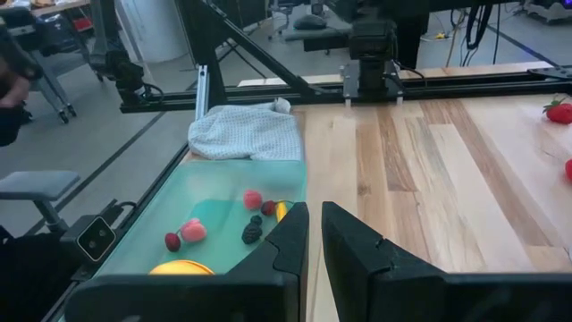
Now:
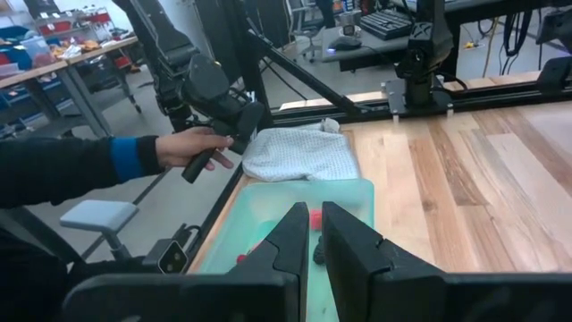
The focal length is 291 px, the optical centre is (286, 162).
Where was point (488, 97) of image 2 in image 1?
[437, 88]
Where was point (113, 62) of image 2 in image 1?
[70, 22]
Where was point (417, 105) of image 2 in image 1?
[370, 91]
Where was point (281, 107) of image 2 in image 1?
[240, 84]
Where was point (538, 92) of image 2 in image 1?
[482, 86]
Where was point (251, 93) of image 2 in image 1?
[203, 67]
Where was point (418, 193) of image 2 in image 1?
[356, 177]
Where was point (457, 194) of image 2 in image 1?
[390, 180]
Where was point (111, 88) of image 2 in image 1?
[69, 52]
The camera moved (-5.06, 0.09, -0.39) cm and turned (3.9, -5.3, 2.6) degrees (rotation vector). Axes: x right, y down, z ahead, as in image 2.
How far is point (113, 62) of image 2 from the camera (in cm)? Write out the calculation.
Match in image 1: (70, 22)
Lens distortion: small
With the camera's turn undone = (70, 22) rotated by (-3.9, 5.3, -2.6) degrees = (109, 62)
Parallax in x = 109 - 113 = -4 px, too small to triangulate
Estimated depth ≈ 353.5 cm
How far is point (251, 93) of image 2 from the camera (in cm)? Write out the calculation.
Match in image 1: (203, 67)
Lens distortion: small
With the camera's turn undone = (203, 67) rotated by (-3.9, 5.3, -2.6) degrees = (229, 93)
Parallax in x = 229 - 251 = -22 px
Pixels from centre = 229 - 286 = -57 px
Depth = (focal length × move right - pixels from centre × move ahead) / parallax = (291 × (-5.06) - (-57) × (-0.39)) / (-22) = (-1472.46 - 22.23) / (-22) = -1494.69 / (-22) = 67.9 cm
